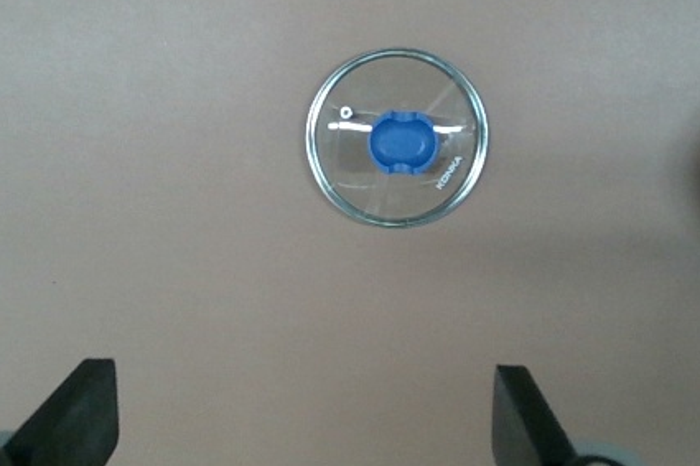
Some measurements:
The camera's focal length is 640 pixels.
[request] need width of the blue knob at column 404, row 144
Use meters. Answer in a sentence.
[reply] The width of the blue knob at column 404, row 144 is 0.060 m.
[request] How far back from the lens is the blue knob at column 404, row 144, in meters? Answer in a sentence.
[reply] From where the picture was taken, the blue knob at column 404, row 144 is about 0.560 m away.
